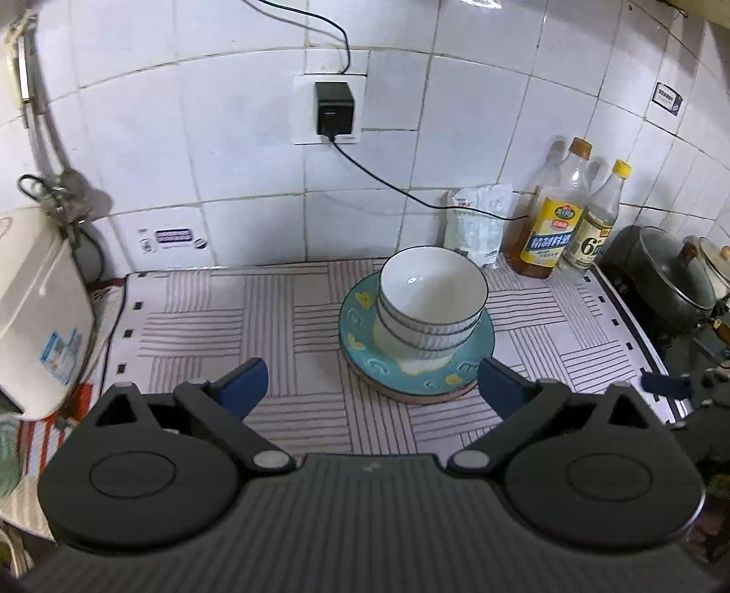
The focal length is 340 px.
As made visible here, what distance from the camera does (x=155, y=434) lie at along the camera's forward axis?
0.198 feet

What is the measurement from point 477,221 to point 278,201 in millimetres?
303

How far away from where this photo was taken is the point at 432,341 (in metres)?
0.35

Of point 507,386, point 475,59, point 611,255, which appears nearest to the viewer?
point 507,386

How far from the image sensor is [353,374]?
0.42 metres

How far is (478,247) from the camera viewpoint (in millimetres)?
528

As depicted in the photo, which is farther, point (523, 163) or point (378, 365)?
point (523, 163)

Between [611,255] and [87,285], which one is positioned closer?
[87,285]

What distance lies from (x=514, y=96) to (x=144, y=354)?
64.2cm

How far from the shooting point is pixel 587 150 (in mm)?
419

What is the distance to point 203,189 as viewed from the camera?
0.43 metres

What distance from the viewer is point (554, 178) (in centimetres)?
48.5

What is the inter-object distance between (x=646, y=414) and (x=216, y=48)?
459 mm

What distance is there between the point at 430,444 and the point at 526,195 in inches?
17.48

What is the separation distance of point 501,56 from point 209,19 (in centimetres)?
37.0

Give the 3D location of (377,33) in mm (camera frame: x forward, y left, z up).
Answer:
(324, -12, 294)

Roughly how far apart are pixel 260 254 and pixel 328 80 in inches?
11.60

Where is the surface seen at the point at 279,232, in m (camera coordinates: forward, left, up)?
(0.512, 0.136, 0.078)

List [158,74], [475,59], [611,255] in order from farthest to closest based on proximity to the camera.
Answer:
[611,255]
[475,59]
[158,74]

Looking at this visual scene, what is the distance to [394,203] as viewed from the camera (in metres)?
0.52

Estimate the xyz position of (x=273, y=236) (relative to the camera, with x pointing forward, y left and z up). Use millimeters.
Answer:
(514, 147, 72)

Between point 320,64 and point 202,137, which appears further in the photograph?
point 202,137

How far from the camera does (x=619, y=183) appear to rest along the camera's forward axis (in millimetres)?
461
